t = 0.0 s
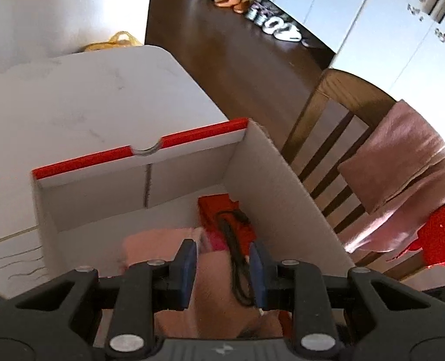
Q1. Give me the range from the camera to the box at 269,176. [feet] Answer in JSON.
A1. {"result_ft": 1.0}

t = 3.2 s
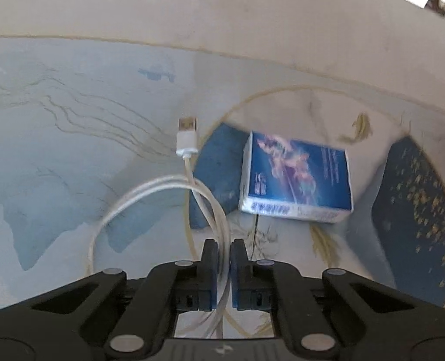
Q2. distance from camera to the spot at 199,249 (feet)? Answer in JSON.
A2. {"result_ft": 0.7}

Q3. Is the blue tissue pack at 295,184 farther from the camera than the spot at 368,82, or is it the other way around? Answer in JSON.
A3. {"result": "spot at 368,82"}

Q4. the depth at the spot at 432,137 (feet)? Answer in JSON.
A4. {"result_ft": 1.0}

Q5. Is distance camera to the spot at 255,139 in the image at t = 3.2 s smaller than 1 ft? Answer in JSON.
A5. {"result": true}

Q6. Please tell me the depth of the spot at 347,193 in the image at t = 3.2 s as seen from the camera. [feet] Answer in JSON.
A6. {"result_ft": 0.7}

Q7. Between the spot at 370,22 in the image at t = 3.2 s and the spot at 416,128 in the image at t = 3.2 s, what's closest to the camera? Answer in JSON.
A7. {"result": "spot at 416,128 in the image at t = 3.2 s"}

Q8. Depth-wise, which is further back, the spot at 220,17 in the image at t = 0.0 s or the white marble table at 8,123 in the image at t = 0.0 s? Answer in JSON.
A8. {"result": "spot at 220,17 in the image at t = 0.0 s"}

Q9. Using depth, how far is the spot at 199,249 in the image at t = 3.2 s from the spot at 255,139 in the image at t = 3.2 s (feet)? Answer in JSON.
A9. {"result_ft": 0.3}

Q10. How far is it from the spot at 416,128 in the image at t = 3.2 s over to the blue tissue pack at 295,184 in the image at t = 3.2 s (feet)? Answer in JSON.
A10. {"result_ft": 0.6}

